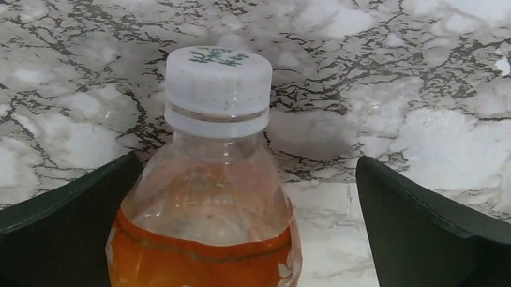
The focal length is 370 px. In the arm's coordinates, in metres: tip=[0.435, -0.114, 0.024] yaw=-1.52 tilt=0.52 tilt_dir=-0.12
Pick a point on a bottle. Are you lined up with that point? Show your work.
Bottle: pixel (205, 256)
Where the gripper would land: (247, 164)
Error right in the picture ~ -0.014 m
Error up in the picture ~ 0.000 m
Picture right, in the arm's axes = (cos(yaw), sin(yaw)) = (cos(-1.52), sin(-1.52)) = (0.051, -0.999)
Picture up, in the arm's axes = (-sin(yaw), cos(yaw)) = (0.999, 0.051)
Move = error right * picture right + error up * picture up = -0.014 * (0.051, -0.999) + 0.000 * (0.999, 0.051) = (-0.001, 0.014) m
Goal = tip + move = (0.435, -0.114) + (-0.001, 0.014) = (0.434, -0.100) m
Distance to move = sqrt((-0.001)**2 + 0.014**2) = 0.014 m
Lined up (within 0.02 m)? 0.014 < 0.02, so yes
